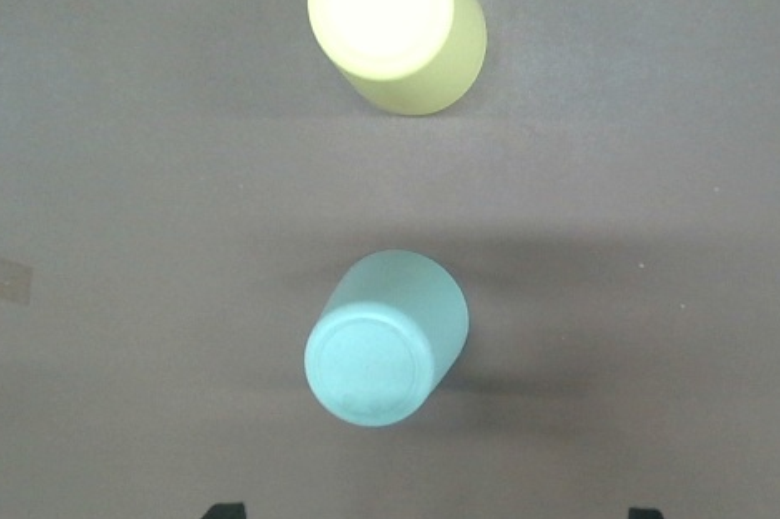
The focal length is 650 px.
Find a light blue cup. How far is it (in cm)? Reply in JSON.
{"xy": [388, 336], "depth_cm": 26.9}
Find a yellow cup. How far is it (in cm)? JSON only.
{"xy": [394, 15], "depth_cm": 24.4}
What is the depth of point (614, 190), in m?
0.337
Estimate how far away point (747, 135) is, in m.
0.329
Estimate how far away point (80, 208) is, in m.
0.349
